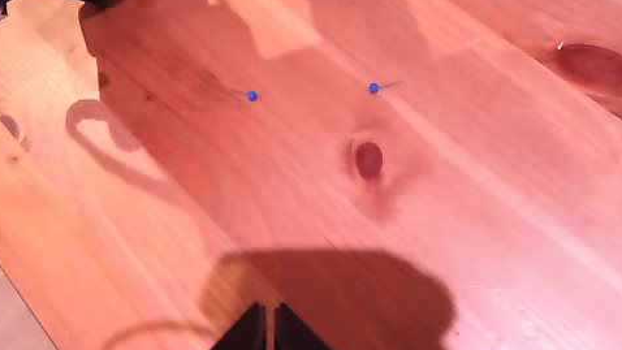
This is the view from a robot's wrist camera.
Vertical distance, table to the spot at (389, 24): 0.0 cm
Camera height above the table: 23.0 cm
